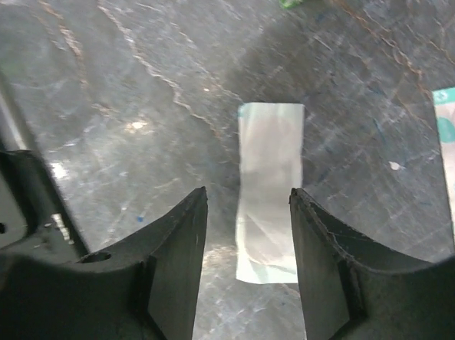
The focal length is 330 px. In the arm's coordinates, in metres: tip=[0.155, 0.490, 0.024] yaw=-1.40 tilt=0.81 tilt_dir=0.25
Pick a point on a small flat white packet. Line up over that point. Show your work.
Small flat white packet: pixel (270, 180)
Going straight down, the gripper lands at: (250, 189)
Error right in the picture ~ 0.010 m
Error up in the picture ~ 0.004 m
Picture right, in the arm's axes = (cos(yaw), sin(yaw)) = (cos(-1.40), sin(-1.40)) = (0.170, -0.985)
Picture up, in the arm's axes = (-sin(yaw), cos(yaw)) = (0.985, 0.170)
Move = error right * picture right + error up * picture up = 0.010 * (0.170, -0.985) + 0.004 * (0.985, 0.170) = (0.006, -0.009) m
Target = tip + move = (0.155, 0.490) + (0.006, -0.009) = (0.161, 0.481) m
Distance to move = sqrt(0.006**2 + (-0.009)**2) = 0.011 m
Lined up already (within 0.02 m)? 0.011 < 0.02, so yes
